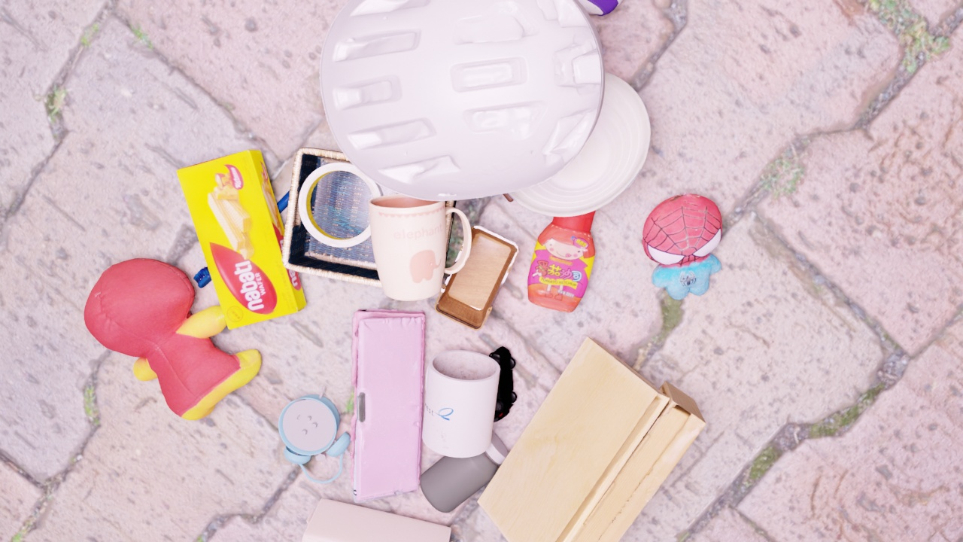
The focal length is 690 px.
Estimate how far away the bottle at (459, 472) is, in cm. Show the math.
Edges: (427, 500), (503, 442)
Physical span ≈ 11.9 cm
Span in the image = sqrt((503 - 427)^2 + (500 - 442)^2) = 96 px
Distance from the camera = focal length * physical span / span in the image = 690 * 11.9 / 96 = 85.5 cm
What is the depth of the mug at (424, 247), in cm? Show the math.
Edges: (410, 197), (410, 301)
Physical span ≈ 11.3 cm
Span in the image = 301 - 197 = 104 px
Distance from the camera = focal length * physical span / span in the image = 690 * 11.3 / 104 = 75.0 cm
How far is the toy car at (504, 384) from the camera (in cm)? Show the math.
Edges: (500, 346), (506, 415)
Physical span ≈ 8.6 cm
Span in the image = sqrt((506 - 500)^2 + (415 - 346)^2) = 69 px
Distance from the camera = focal length * physical span / span in the image = 690 * 8.6 / 69 = 86.0 cm
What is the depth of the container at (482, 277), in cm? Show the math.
Edges: (498, 234), (456, 321)
Physical span ≈ 11.5 cm
Span in the image = sqrt((498 - 456)^2 + (321 - 234)^2) = 97 px
Distance from the camera = focal length * physical span / span in the image = 690 * 11.5 / 97 = 81.8 cm
